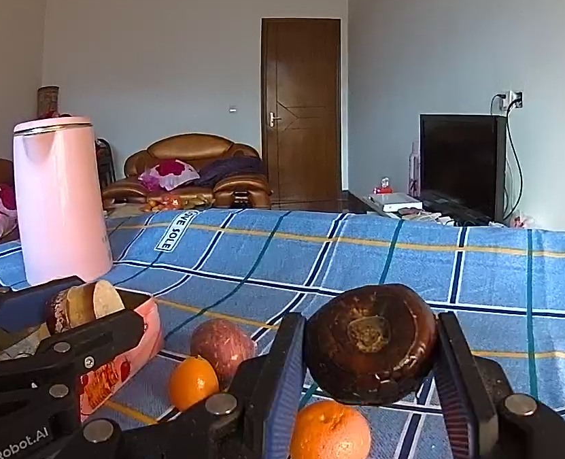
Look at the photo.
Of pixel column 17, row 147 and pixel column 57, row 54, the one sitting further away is pixel column 57, row 54.
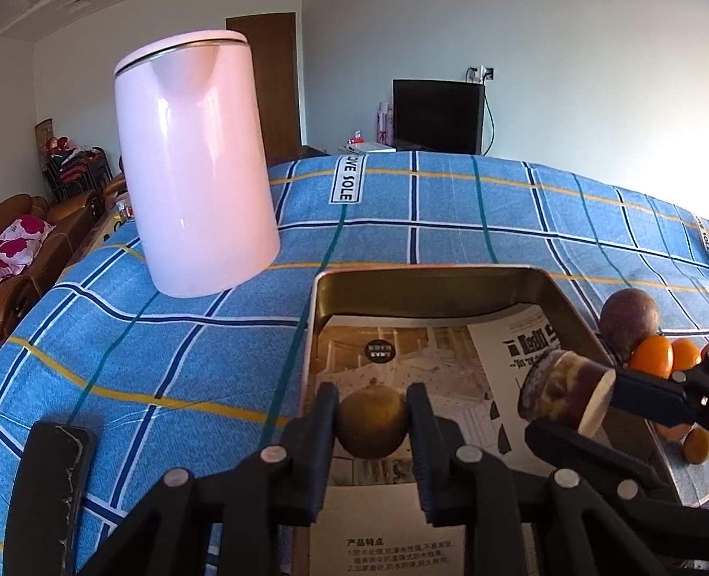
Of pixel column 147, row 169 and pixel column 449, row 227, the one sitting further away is pixel column 449, row 227.
